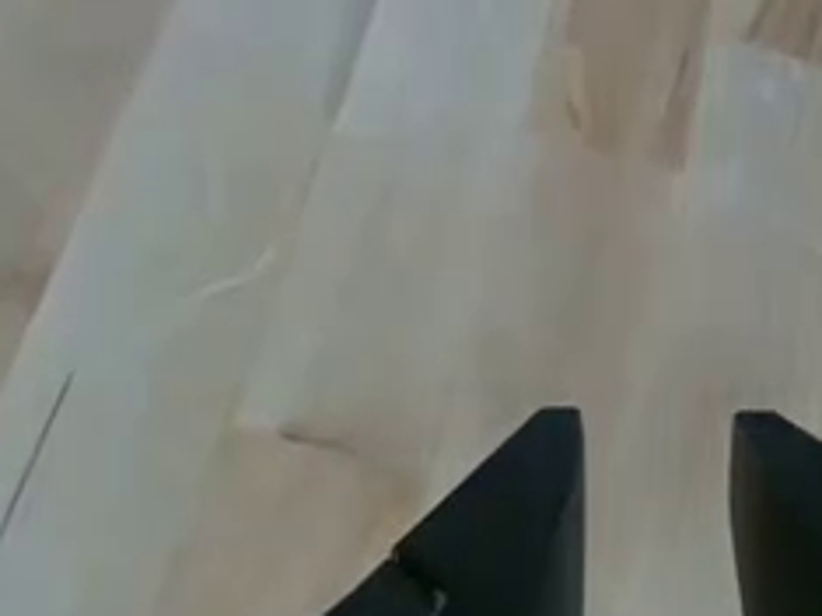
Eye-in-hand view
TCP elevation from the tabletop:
137mm
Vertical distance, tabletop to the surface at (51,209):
0mm
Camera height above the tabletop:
238mm
